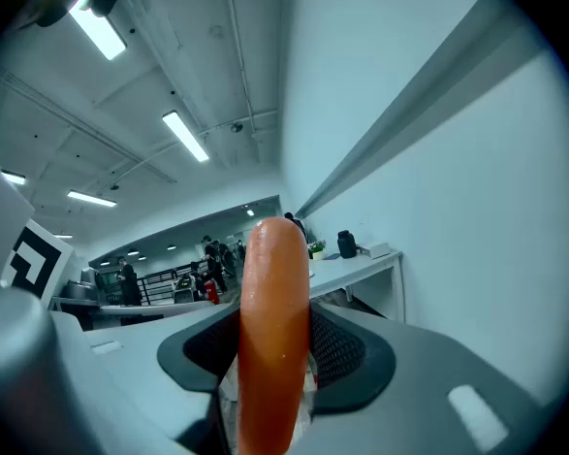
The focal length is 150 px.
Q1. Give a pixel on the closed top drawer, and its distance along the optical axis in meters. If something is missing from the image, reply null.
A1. null

